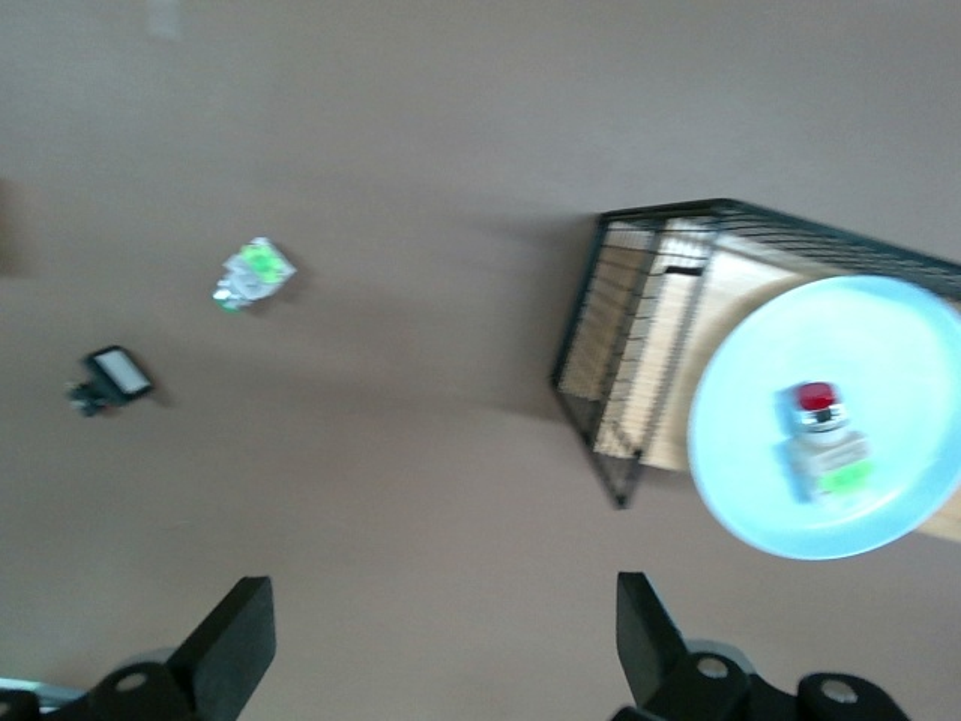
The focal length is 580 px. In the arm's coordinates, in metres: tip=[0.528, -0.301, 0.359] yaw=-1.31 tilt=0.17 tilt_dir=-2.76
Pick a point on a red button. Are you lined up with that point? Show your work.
Red button: at (816, 397)
Going straight down, the gripper lands at: (465, 333)
Error right in the picture ≈ 0.213 m
Error up in the picture ≈ -0.007 m
Picture right, in the arm's axes = (cos(yaw), sin(yaw)) = (cos(-1.31), sin(-1.31)) = (0.258, -0.966)
Picture up, in the arm's axes = (-sin(yaw), cos(yaw)) = (0.966, 0.258)
Move = error right * picture right + error up * picture up = 0.213 * (0.258, -0.966) + (-0.007) * (0.966, 0.258) = (0.048, -0.208) m
New position = tip + move = (0.528, -0.301) + (0.048, -0.208) = (0.576, -0.509) m
Length of the move = sqrt(0.048^2 + (-0.208)^2) = 0.213 m
Lined up (within 0.02 m)? 0.213 >= 0.02, so no
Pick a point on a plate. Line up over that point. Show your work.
Plate: at (751, 481)
Going straight down, the gripper lands at: (465, 333)
Error right in the picture ≈ 0.186 m
Error up in the picture ≈ -0.068 m
Picture right, in the arm's axes = (cos(yaw), sin(yaw)) = (cos(-1.31), sin(-1.31)) = (0.258, -0.966)
Picture up, in the arm's axes = (-sin(yaw), cos(yaw)) = (0.966, 0.258)
Move = error right * picture right + error up * picture up = 0.186 * (0.258, -0.966) + (-0.068) * (0.966, 0.258) = (-0.018, -0.197) m
New position = tip + move = (0.528, -0.301) + (-0.018, -0.197) = (0.510, -0.498) m
Length of the move = sqrt((-0.018)^2 + (-0.197)^2) = 0.198 m
Lined up already (within 0.02 m)? 0.198 >= 0.02, so no
